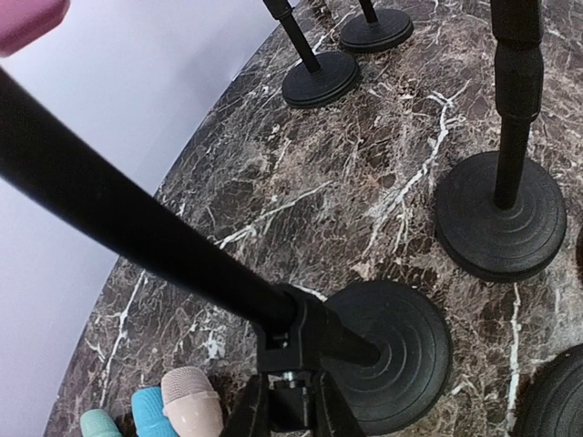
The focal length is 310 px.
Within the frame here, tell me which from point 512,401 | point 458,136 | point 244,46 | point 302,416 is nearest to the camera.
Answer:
point 302,416

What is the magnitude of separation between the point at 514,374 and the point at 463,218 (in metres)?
0.117

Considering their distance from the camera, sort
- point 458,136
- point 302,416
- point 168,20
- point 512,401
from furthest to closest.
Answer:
point 168,20 → point 458,136 → point 512,401 → point 302,416

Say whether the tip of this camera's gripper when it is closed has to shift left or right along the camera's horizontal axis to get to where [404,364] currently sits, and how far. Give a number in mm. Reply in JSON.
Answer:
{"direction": "right", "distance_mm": 74}

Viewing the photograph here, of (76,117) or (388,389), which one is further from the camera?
(76,117)

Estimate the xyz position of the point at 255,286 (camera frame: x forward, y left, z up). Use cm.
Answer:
(7.1, 0.7, -1.5)

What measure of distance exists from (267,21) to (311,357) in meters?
0.680

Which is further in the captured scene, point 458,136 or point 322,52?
point 322,52

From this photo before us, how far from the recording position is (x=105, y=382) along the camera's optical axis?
12.28 inches

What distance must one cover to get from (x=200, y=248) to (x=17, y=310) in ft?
1.556

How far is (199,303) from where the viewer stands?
0.302 metres

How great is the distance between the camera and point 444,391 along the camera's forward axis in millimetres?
166

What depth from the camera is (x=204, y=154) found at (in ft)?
1.419

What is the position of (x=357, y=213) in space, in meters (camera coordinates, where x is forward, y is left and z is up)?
(0.267, -0.064, 0.005)

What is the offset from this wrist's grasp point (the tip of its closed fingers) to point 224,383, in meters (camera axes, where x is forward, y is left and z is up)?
(0.152, 0.054, -0.090)

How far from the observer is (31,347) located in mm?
341

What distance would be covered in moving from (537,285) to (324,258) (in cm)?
17.3

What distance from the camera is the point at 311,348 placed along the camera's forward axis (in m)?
0.085

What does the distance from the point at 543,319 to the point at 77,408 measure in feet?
1.729

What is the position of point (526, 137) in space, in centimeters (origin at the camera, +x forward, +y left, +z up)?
(12.8, -13.0, 4.4)

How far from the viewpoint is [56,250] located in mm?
367

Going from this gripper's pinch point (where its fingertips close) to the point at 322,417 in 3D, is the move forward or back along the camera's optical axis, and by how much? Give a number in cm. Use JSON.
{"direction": "back", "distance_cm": 2.9}

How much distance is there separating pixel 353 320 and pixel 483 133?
0.205 meters

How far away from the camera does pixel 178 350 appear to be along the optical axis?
0.939ft

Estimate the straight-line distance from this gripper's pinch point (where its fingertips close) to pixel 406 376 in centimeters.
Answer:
11.6

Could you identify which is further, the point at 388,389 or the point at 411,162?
the point at 411,162

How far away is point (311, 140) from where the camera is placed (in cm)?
34.0
